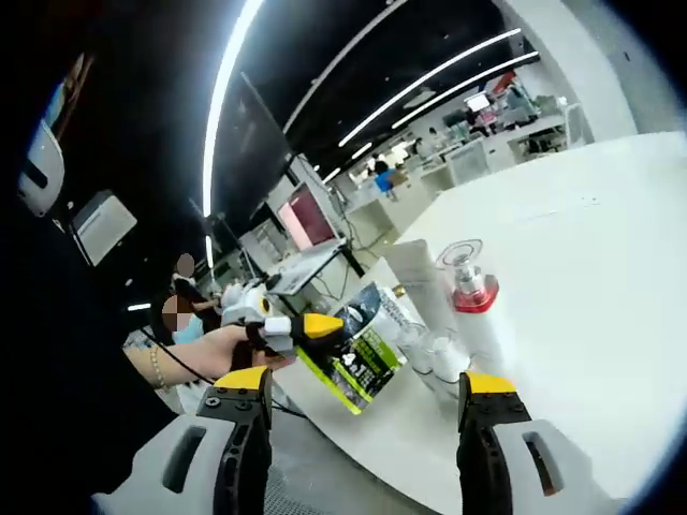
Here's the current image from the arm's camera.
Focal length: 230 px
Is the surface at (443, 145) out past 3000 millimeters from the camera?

Yep

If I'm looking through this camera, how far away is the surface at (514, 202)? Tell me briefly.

About 534 millimeters.

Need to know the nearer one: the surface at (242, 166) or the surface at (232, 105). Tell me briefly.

I'd say the surface at (232, 105).

